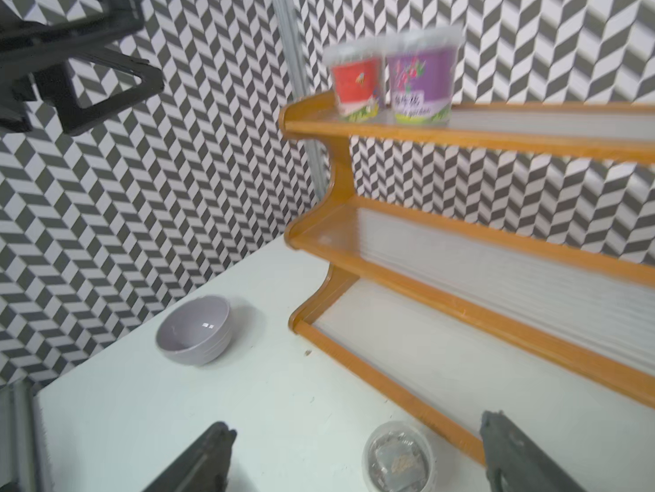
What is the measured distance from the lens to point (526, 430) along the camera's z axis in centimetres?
31.7

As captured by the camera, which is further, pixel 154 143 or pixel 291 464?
pixel 154 143

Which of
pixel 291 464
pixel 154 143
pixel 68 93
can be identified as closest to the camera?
pixel 68 93

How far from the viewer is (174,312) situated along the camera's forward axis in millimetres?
524

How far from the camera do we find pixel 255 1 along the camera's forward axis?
0.635 metres

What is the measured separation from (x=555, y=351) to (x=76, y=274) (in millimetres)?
717

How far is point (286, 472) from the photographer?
0.332m

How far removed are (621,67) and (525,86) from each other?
100 millimetres

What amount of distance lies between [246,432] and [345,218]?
0.973 ft

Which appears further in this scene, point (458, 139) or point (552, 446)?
point (552, 446)

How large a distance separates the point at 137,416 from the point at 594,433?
1.862ft

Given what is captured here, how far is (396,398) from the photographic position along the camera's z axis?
35.8 centimetres

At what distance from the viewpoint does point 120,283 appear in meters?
0.605

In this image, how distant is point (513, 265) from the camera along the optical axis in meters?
0.308

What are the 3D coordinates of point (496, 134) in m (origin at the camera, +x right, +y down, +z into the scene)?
(0.124, -0.076, 0.220)

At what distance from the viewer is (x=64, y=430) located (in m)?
0.424

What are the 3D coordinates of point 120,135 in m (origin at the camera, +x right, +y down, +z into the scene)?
(-0.371, -0.185, 0.545)
